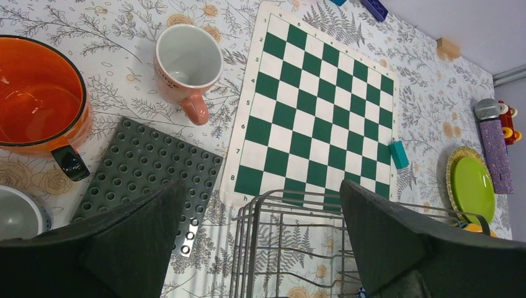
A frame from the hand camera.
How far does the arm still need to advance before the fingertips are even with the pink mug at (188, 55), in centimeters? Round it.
That'd be 21 centimeters.
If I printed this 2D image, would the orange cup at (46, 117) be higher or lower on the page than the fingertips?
The orange cup at (46, 117) is higher in the 2D image.
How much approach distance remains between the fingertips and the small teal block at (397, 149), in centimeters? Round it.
Around 24 centimeters to go.
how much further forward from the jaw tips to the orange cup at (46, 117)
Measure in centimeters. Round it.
12 centimeters from the fingertips.
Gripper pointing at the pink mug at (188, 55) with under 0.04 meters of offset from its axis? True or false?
false
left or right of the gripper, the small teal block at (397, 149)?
Right, no doubt.
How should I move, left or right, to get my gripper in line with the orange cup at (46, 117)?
Pretty sure it's left.
